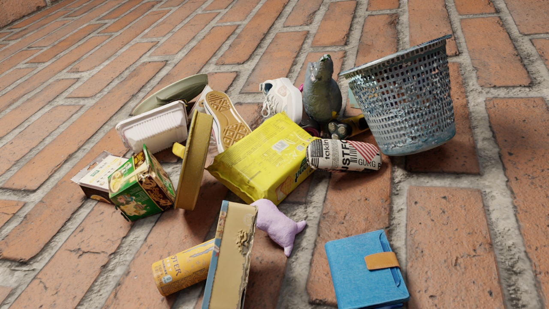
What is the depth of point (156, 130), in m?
0.952
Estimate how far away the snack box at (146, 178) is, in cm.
83.0
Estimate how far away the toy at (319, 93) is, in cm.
93.6
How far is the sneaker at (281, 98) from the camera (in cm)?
102.7
